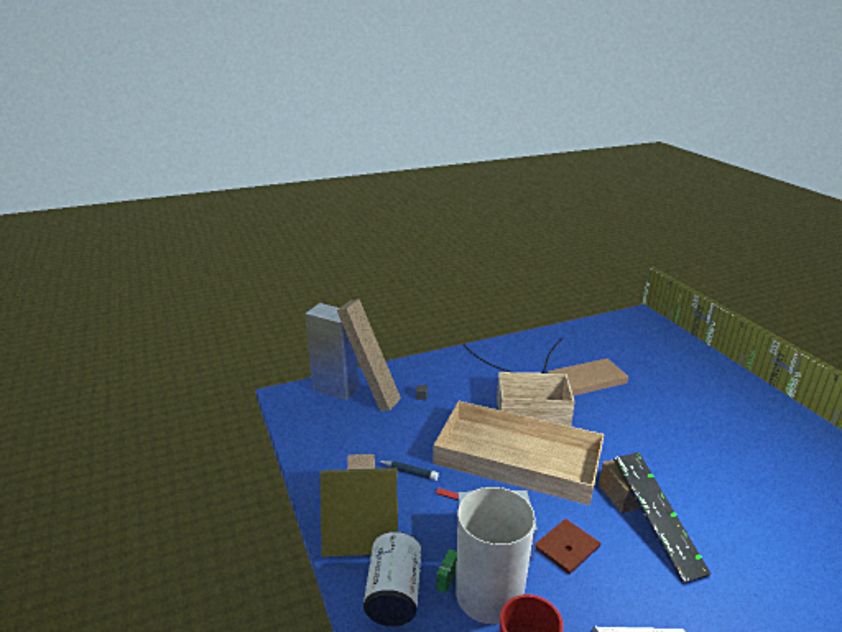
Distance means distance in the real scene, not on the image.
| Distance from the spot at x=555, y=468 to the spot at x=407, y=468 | 0.273 m |
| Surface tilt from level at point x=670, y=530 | 19° |
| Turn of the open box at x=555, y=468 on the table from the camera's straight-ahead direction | 69° |
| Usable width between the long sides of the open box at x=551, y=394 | 0.091 m |
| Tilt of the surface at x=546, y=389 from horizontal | 89° |
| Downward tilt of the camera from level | 29° |
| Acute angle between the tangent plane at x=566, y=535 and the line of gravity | 90° |
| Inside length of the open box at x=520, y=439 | 0.283 m |
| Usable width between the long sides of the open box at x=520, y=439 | 0.142 m |
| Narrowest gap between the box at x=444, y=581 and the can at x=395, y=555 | 0.024 m |
